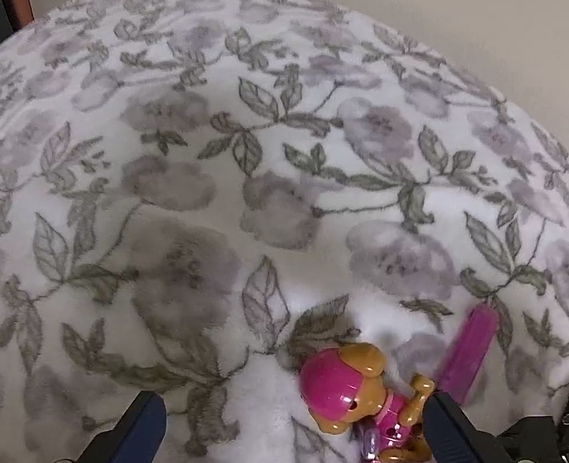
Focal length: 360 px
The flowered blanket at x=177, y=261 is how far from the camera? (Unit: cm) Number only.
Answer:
19.0
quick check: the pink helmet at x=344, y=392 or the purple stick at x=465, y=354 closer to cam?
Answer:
pink helmet
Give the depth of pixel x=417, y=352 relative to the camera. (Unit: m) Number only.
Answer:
0.184
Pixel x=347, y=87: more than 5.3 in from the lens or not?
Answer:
yes
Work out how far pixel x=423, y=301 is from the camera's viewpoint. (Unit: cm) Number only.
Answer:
20.0
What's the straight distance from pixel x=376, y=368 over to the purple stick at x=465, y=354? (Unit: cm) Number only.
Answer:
7.3
